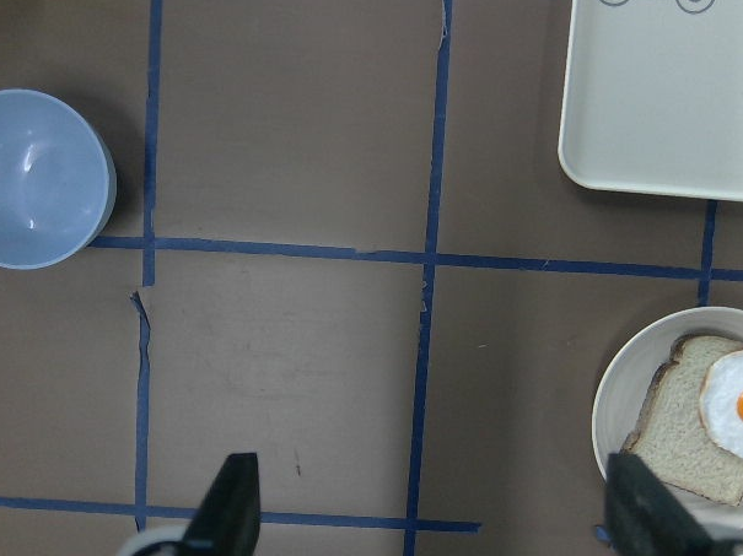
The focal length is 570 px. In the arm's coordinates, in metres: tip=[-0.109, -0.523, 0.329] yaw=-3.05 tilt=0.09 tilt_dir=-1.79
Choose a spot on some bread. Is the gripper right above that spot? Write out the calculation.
Bread: pixel (671, 440)
Spot straight below the gripper: (391, 318)
Gap right in the image ≈ 0.235 m
Gap up in the image ≈ -0.108 m
Image right, in the arm's axes = (cos(yaw), sin(yaw)) = (cos(-3.05), sin(-3.05)) = (-0.996, -0.091)
Image up, in the arm's axes = (-sin(yaw), cos(yaw)) = (0.091, -0.996)
Move = gap right × image right + gap up × image up = 0.235 × (-0.996, -0.091) + (-0.108) × (0.091, -0.996) = (-0.244, 0.086) m
Target = tip + move = (-0.109, -0.523) + (-0.244, 0.086) = (-0.353, -0.437) m
Length of the move = √((-0.244)² + 0.086²) = 0.259 m
Lined up (within 0.02 m)? 0.259 ≥ 0.02, so no
